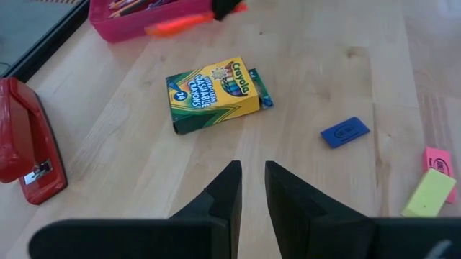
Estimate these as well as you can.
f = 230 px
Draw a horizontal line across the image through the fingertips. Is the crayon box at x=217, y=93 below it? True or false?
False.
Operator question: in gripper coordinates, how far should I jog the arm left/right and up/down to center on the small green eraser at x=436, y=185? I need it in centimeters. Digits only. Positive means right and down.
[+16.2, +5.5]
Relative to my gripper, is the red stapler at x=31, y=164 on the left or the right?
left
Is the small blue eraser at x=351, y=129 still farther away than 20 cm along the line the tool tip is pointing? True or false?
False.
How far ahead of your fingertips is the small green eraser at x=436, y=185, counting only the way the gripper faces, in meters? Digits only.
0.072
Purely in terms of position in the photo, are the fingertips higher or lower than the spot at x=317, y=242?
Higher.
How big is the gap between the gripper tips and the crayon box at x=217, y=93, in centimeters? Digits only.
16.5
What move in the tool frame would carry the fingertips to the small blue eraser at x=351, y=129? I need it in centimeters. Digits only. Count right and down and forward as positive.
[+11.3, +2.5, +13.2]
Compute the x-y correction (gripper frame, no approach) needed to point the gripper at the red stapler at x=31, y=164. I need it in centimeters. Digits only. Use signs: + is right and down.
[-20.5, +5.1]
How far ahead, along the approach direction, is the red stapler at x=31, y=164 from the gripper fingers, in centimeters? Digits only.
10.2
